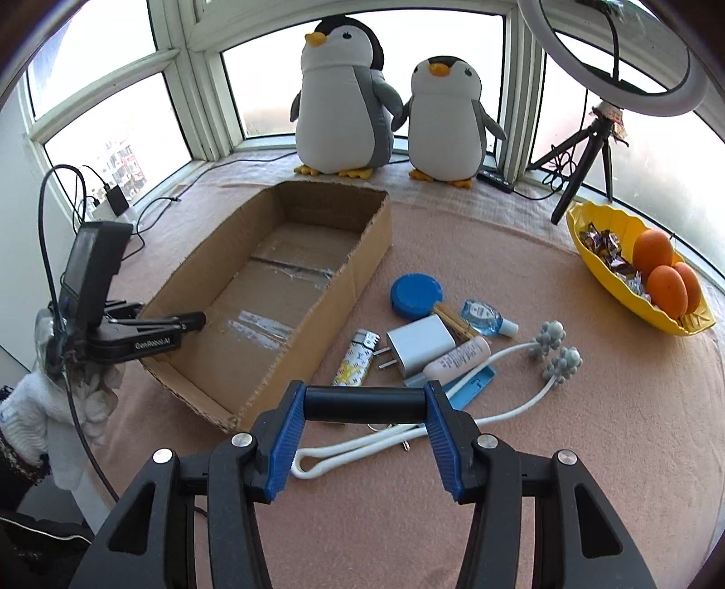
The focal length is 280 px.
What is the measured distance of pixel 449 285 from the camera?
274mm

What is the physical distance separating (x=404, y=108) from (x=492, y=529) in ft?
1.57

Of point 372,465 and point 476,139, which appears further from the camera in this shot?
point 476,139

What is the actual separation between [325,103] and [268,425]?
45.1 centimetres

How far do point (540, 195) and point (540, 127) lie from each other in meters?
0.13

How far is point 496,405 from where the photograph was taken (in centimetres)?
19.9

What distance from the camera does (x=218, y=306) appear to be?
10.99 inches

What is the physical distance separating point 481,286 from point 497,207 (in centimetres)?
17.1

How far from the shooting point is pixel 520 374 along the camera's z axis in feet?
0.69

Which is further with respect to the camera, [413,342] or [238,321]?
[238,321]

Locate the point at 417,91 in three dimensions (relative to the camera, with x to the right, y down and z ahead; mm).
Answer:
(77, -325, 307)

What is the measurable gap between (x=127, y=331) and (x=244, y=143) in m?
0.67

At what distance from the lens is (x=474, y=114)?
29.7 cm

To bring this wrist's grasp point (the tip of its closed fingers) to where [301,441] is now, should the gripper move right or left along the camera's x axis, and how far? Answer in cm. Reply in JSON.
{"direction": "left", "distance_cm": 5.0}

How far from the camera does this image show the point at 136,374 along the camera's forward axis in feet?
0.79

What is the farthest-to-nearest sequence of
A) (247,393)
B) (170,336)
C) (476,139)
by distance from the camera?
1. (476,139)
2. (247,393)
3. (170,336)

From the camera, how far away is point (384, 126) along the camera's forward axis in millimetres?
374

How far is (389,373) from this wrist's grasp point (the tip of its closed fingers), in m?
0.10

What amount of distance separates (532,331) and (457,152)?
281 millimetres

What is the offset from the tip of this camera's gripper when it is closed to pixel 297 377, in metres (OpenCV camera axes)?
(-0.049, 0.007, 0.063)

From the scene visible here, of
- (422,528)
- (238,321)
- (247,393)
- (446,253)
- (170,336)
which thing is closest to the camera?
(422,528)

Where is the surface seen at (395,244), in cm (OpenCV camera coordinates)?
(3.6, -8.2, 31.5)

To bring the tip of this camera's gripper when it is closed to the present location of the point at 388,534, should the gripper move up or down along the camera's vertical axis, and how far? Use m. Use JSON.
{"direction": "down", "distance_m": 0.115}

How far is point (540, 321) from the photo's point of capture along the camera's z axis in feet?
0.78

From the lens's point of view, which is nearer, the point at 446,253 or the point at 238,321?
the point at 238,321

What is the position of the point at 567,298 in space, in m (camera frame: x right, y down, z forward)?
(0.223, -0.019, 0.251)

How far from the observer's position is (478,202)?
0.36 meters
